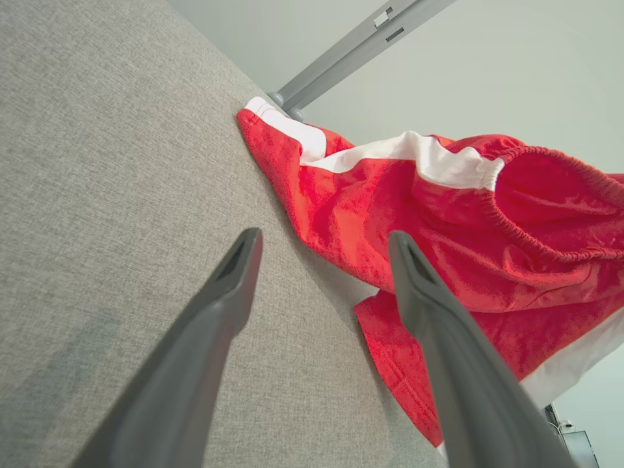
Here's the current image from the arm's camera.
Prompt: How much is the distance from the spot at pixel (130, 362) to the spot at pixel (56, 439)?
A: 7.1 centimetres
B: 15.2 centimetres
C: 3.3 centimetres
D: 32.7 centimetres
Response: C

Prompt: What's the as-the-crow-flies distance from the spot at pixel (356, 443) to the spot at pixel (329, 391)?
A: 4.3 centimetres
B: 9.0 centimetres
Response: A

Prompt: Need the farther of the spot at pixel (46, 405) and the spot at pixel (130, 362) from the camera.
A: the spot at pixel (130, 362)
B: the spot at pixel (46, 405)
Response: A

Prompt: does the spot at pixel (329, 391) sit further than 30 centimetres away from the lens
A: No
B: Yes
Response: A

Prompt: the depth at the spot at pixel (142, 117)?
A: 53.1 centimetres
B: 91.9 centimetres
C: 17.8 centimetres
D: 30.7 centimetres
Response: C

